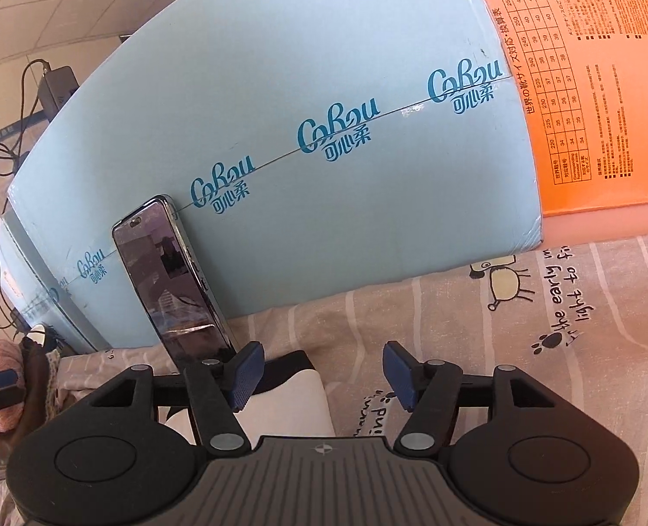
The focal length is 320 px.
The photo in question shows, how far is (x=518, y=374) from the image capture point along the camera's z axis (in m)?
0.082

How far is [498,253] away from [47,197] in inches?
16.15

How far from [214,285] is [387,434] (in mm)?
182

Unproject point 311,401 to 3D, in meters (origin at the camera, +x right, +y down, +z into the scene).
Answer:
(-0.007, 0.079, 0.173)

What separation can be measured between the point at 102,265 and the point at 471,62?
34.8 cm

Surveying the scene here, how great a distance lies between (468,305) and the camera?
0.628 feet

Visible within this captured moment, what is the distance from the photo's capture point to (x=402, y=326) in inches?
8.01

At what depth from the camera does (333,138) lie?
19.3 centimetres

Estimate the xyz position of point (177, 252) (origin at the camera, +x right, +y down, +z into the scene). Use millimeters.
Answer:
(-105, -8, 216)

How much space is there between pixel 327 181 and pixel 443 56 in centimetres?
11.4

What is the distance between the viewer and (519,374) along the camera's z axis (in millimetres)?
83

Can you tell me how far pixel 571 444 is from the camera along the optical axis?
43 mm

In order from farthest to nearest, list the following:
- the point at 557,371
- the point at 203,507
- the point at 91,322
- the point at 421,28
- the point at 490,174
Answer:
the point at 91,322 > the point at 490,174 > the point at 421,28 > the point at 557,371 > the point at 203,507

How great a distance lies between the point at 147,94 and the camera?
0.593 ft

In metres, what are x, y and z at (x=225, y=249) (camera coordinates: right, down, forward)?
(-0.075, -0.011, 0.239)

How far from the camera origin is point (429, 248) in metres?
0.226

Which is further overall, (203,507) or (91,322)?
(91,322)

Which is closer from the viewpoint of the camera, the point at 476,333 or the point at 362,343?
the point at 476,333

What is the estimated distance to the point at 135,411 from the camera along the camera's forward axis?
0.194 ft

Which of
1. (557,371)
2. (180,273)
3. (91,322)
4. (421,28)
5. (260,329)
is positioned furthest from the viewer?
(91,322)

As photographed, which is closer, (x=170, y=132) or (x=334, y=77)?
(x=334, y=77)

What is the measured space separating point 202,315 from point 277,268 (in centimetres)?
6.7

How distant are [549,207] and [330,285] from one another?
214mm
